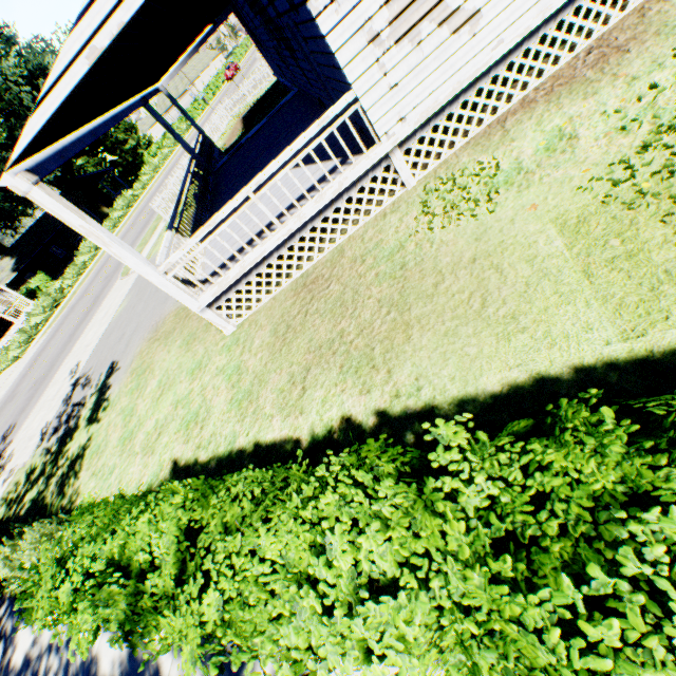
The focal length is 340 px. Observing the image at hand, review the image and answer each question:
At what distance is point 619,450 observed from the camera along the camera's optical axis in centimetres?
140

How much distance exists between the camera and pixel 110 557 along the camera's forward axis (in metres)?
3.20

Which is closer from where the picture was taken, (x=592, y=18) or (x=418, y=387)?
(x=418, y=387)

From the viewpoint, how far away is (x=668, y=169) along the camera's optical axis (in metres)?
3.82

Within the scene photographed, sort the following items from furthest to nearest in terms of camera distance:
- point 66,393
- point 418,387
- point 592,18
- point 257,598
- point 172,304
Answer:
point 66,393 → point 172,304 → point 592,18 → point 418,387 → point 257,598

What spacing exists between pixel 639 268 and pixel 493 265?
58.5 inches

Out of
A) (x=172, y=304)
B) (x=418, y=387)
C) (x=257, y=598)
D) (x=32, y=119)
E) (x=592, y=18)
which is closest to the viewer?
(x=257, y=598)

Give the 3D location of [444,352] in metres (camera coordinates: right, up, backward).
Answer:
(1.33, -0.18, -4.24)

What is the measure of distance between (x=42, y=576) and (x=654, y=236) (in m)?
7.31

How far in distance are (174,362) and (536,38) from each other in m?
9.97

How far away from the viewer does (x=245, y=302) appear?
8.28 metres

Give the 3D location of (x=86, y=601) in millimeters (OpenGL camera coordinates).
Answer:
(-2217, -2319, -2975)

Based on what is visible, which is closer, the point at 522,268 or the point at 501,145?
the point at 522,268

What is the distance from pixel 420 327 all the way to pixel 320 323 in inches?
79.3

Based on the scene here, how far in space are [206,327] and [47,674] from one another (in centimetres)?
660

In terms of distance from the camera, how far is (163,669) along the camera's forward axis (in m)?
4.04

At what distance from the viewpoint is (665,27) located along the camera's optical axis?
16.5 ft

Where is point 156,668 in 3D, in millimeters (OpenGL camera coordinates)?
(-2194, -3998, -4094)

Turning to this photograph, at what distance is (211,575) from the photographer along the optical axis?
2.41 metres

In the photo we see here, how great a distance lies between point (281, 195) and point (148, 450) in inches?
253

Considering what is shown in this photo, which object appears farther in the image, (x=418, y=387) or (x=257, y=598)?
(x=418, y=387)

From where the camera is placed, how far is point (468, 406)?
12.1 ft

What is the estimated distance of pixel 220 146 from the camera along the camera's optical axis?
80.2 feet
